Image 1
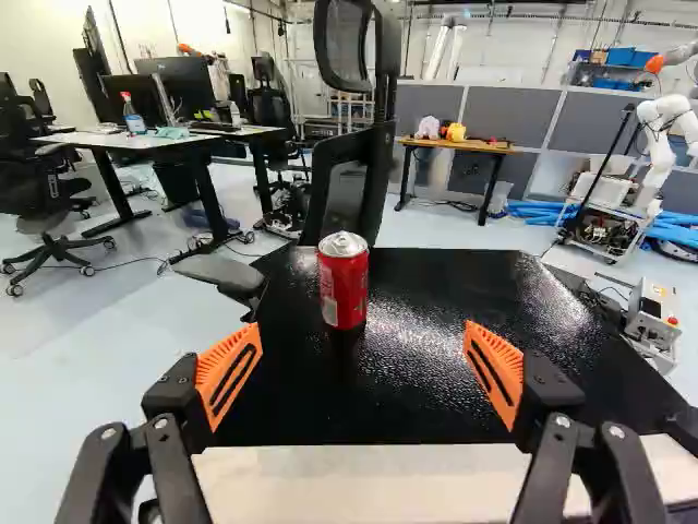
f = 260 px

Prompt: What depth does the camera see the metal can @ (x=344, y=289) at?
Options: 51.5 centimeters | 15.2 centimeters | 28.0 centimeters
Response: 28.0 centimeters

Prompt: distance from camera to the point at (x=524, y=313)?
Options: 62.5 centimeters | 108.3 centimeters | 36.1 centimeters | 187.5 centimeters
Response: 36.1 centimeters

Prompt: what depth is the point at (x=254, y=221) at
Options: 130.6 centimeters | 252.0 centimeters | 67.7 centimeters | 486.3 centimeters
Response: 252.0 centimeters

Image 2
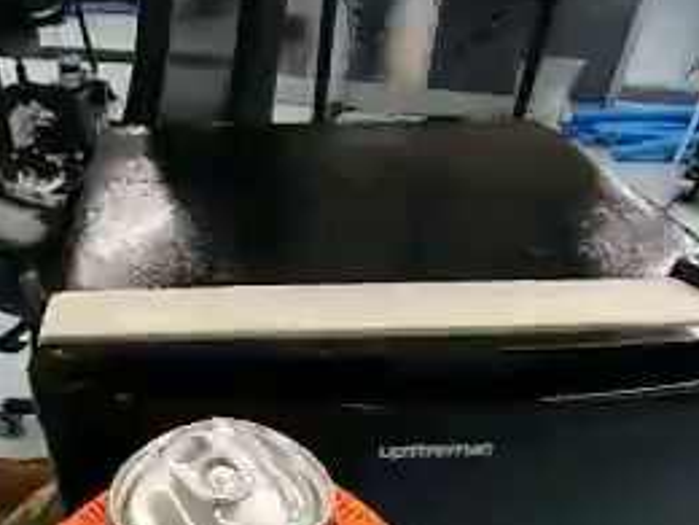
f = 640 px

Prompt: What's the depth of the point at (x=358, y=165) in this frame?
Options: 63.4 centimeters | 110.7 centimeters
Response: 63.4 centimeters

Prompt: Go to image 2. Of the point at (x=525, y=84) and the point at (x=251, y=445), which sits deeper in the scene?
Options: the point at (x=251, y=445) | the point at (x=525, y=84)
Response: the point at (x=525, y=84)

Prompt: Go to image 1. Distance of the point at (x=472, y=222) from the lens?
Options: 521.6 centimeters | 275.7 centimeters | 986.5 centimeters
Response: 275.7 centimeters

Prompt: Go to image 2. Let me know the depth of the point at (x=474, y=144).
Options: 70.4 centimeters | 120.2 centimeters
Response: 70.4 centimeters

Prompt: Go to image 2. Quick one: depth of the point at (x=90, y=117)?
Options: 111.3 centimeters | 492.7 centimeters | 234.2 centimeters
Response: 234.2 centimeters

